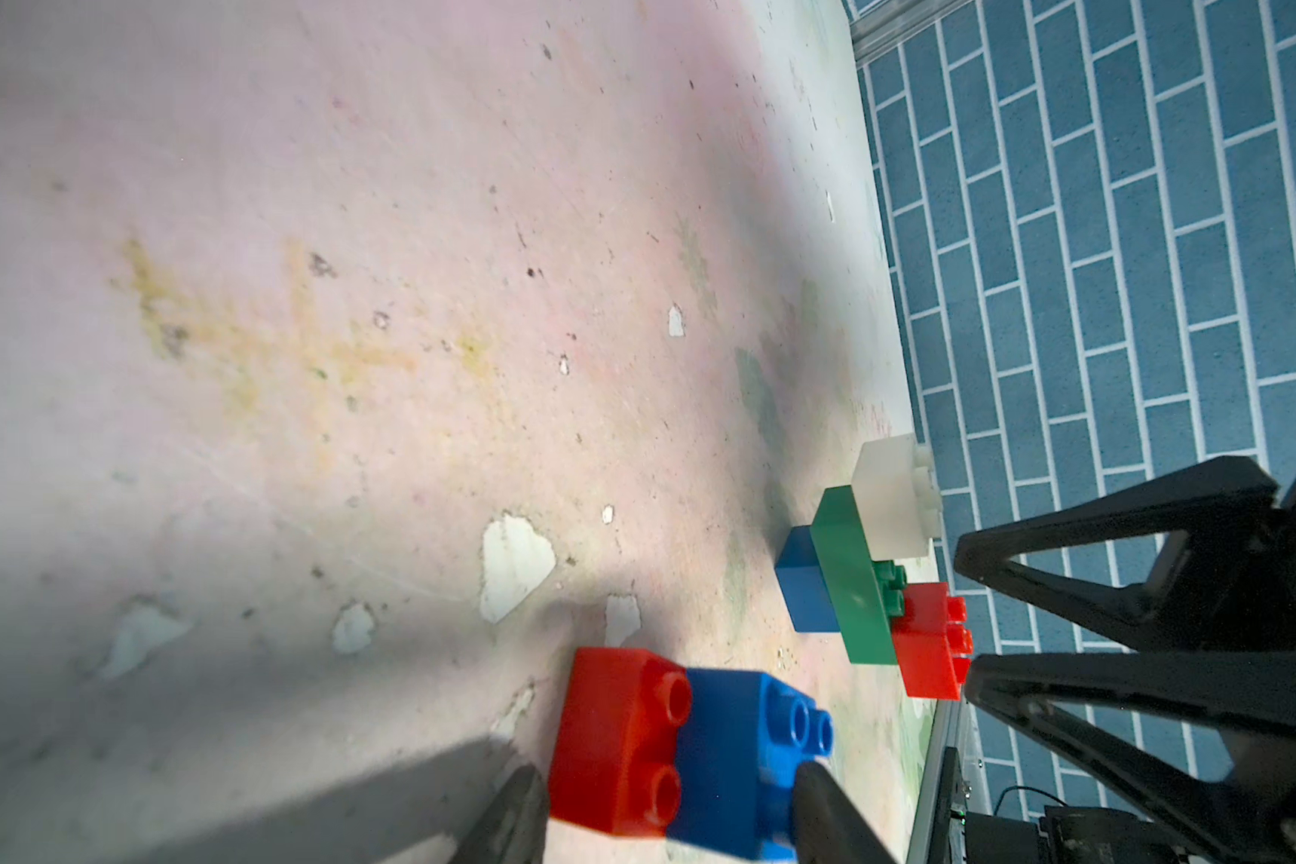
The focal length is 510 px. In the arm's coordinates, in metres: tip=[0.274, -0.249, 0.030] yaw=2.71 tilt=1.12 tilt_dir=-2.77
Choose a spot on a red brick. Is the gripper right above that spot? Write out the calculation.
Red brick: pixel (623, 743)
Going straight down, the gripper lands at: (667, 770)
Error right in the picture ~ -0.009 m
Error up in the picture ~ 0.006 m
Picture right, in the arm's axes = (cos(yaw), sin(yaw)) = (cos(2.71), sin(2.71)) = (-0.908, 0.418)
Picture up, in the arm's axes = (-sin(yaw), cos(yaw)) = (-0.418, -0.908)
Move = error right * picture right + error up * picture up = -0.009 * (-0.908, 0.418) + 0.006 * (-0.418, -0.908) = (0.006, -0.009) m
Target = tip + move = (0.274, -0.249) + (0.006, -0.009) = (0.280, -0.258) m
Distance to move = sqrt(0.006**2 + (-0.009)**2) = 0.011 m
Lined up (within 0.02 m)? 0.011 < 0.02, so yes
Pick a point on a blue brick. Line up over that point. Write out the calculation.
Blue brick: pixel (733, 758)
Going straight down, the gripper lands at: (667, 770)
Error right in the picture ~ 0.005 m
Error up in the picture ~ 0.002 m
Picture right, in the arm's axes = (cos(yaw), sin(yaw)) = (cos(2.71), sin(2.71)) = (-0.908, 0.418)
Picture up, in the arm's axes = (-sin(yaw), cos(yaw)) = (-0.418, -0.908)
Move = error right * picture right + error up * picture up = 0.005 * (-0.908, 0.418) + 0.002 * (-0.418, -0.908) = (-0.005, 0.000) m
Target = tip + move = (0.274, -0.249) + (-0.005, 0.000) = (0.269, -0.249) m
Distance to move = sqrt((-0.005)**2 + 0.000**2) = 0.005 m
Lined up to begin with (within 0.02 m)? 0.005 < 0.02, so yes
